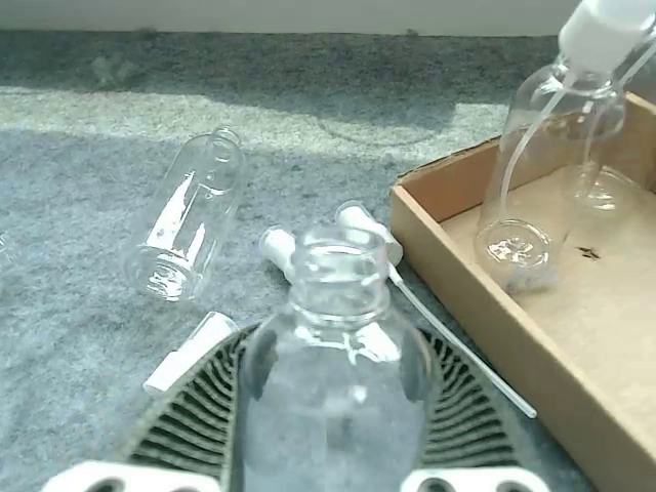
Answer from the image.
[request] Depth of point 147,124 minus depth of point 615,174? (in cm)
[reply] approximately 6.4 cm
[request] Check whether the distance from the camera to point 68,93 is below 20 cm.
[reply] no
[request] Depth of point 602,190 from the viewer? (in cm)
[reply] approximately 26.2 cm
